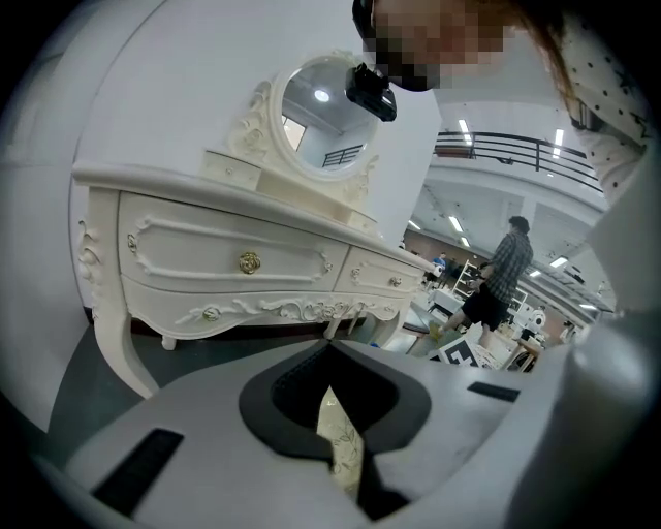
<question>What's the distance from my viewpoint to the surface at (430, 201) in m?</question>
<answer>About 4.005 meters.</answer>
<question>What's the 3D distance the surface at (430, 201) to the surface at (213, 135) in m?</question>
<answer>About 5.150 meters.</answer>
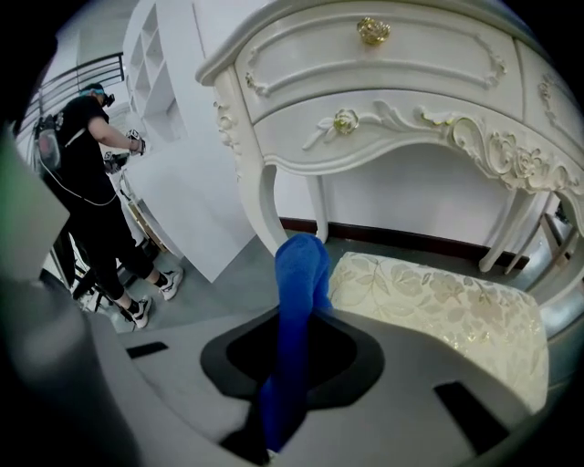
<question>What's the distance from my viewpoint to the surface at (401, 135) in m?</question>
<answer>About 0.107 meters.</answer>
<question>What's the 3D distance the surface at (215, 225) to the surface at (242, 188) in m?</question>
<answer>About 0.580 meters.</answer>
